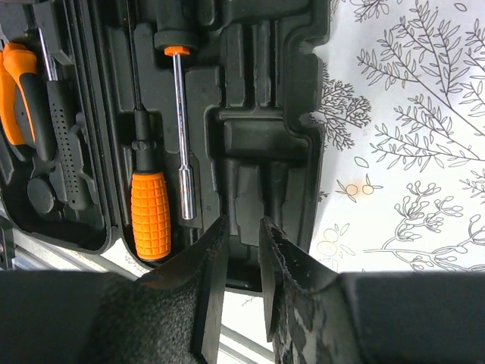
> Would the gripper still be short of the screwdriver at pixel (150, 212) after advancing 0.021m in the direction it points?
yes
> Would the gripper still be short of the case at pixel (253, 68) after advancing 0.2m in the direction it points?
no
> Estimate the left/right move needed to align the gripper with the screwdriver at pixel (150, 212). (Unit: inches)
2.6in left.
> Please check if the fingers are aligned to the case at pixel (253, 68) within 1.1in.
no
